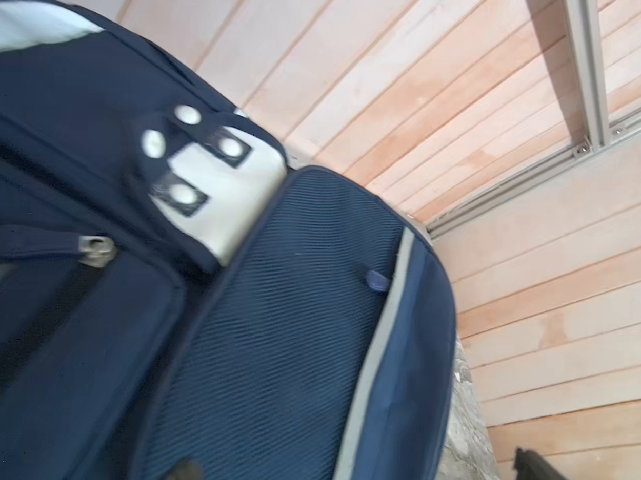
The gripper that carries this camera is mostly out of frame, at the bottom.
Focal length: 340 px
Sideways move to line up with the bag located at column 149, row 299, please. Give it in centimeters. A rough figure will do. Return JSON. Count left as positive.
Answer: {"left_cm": 10}
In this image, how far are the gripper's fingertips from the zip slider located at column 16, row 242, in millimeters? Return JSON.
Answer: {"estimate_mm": 172}
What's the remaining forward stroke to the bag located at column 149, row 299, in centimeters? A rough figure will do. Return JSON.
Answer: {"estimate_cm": 8}
